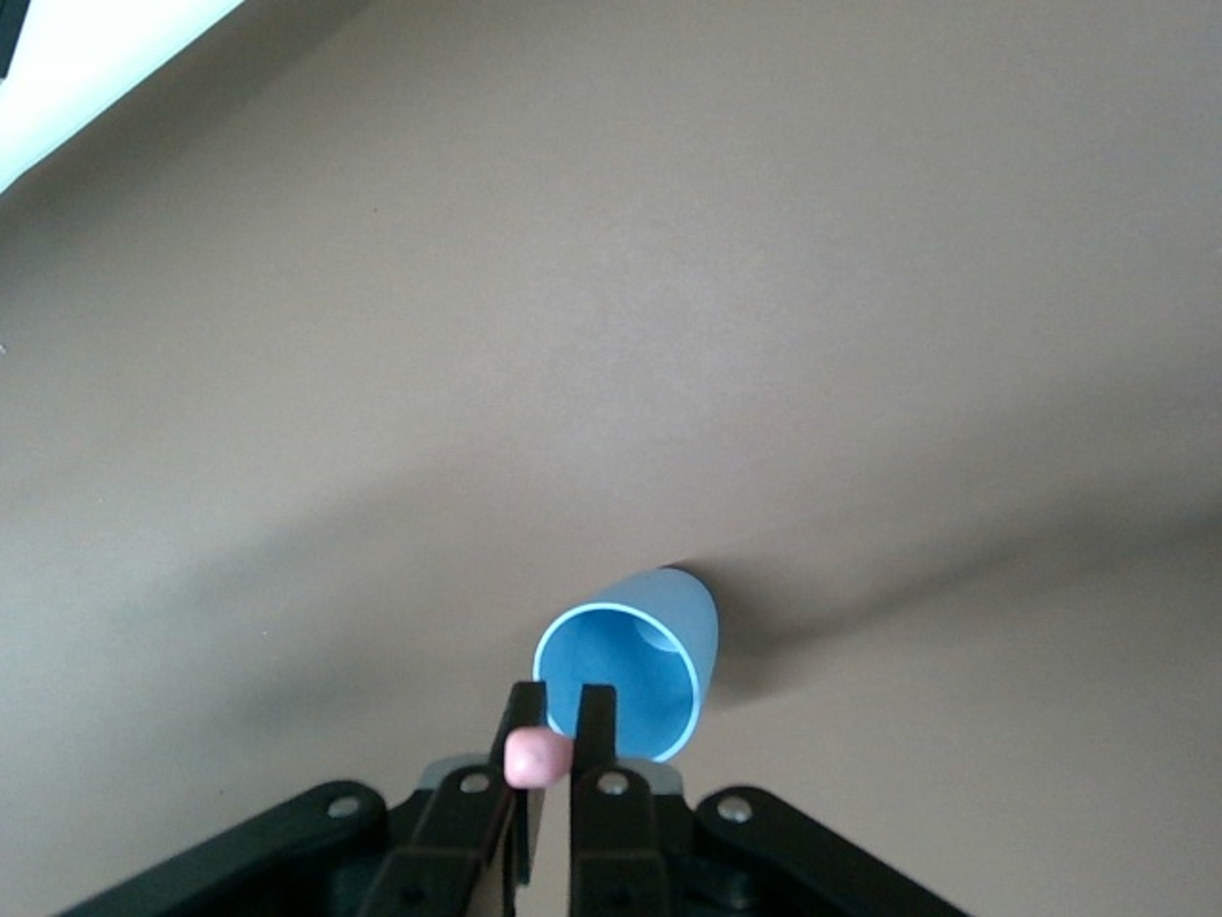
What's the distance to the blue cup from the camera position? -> 16.5 inches
